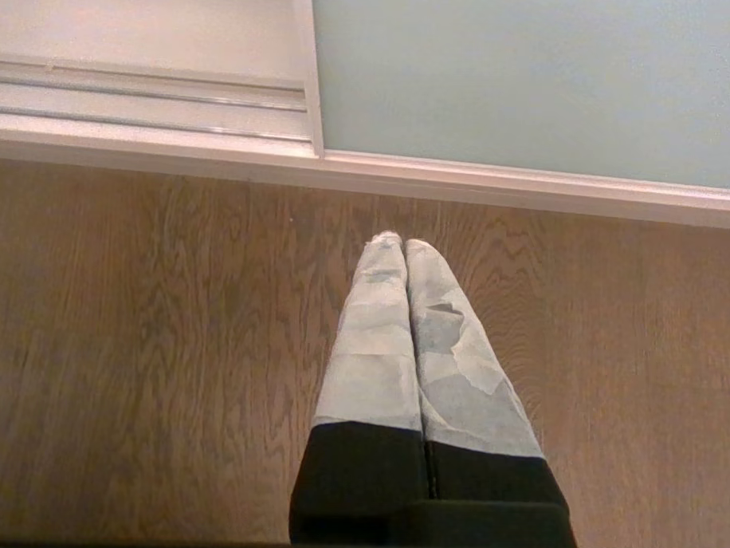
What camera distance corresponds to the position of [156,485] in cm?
59.7

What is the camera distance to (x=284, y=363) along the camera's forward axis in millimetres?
638

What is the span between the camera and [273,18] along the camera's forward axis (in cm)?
65.9

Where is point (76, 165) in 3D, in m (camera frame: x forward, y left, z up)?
(0.679, 0.388, 0.146)

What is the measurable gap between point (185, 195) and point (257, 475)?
14.57 inches

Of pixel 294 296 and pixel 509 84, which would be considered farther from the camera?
pixel 294 296

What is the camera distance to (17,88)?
0.627 meters

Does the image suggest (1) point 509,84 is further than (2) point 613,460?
No

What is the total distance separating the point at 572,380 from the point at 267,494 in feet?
1.328

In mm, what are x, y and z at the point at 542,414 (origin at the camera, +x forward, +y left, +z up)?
(644, -222, -176)

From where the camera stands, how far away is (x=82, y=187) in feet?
2.210

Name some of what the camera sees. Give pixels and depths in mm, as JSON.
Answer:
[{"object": "brown wood-grain floor", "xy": [79, 350], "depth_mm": 627}]

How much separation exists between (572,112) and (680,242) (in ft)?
1.056

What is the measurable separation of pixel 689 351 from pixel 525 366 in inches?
8.76

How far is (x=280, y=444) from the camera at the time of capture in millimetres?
616

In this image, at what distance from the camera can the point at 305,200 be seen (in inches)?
26.96

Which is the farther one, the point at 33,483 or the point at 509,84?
the point at 33,483

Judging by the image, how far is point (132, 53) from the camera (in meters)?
0.638
